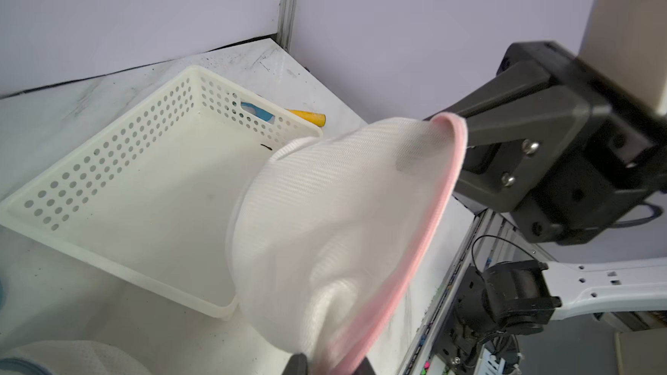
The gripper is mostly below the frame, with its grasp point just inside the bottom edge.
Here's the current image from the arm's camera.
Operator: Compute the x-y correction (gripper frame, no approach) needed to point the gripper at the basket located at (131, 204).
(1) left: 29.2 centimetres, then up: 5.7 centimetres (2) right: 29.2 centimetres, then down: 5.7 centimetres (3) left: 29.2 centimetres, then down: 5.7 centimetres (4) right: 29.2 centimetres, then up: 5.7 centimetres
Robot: 3
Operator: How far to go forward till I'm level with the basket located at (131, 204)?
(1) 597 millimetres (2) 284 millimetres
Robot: 2
